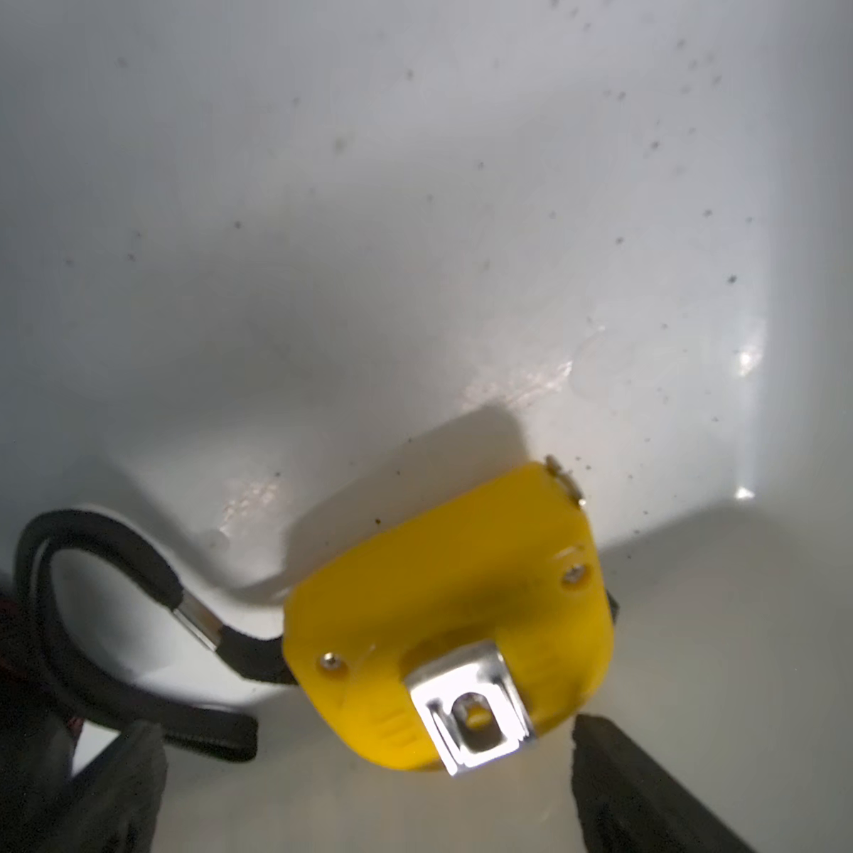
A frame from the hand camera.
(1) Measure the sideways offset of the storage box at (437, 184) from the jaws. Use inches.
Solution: Close to 0.4 inches right.
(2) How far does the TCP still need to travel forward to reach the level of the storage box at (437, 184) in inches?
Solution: Around 0.5 inches to go.
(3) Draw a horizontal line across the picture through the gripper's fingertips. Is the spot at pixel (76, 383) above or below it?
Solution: In the picture, the spot at pixel (76, 383) is above the gripper's fingertips.
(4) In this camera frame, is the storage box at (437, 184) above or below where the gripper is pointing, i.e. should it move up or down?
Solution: The answer is up.
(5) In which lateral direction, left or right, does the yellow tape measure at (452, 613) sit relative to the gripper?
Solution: Easy: right.
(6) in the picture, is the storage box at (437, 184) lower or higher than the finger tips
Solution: In the picture, the storage box at (437, 184) appears higher than the finger tips.
